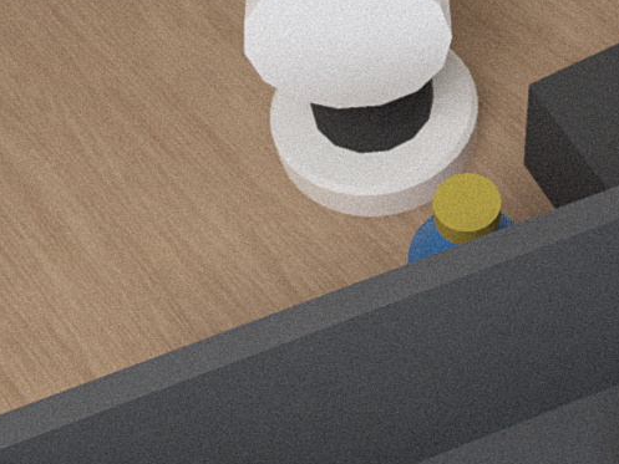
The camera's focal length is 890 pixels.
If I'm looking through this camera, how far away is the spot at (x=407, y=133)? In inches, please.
~22.4 inches
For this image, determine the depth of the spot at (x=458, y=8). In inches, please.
~26.4 inches
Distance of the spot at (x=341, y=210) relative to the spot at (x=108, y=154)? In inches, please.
~7.2 inches
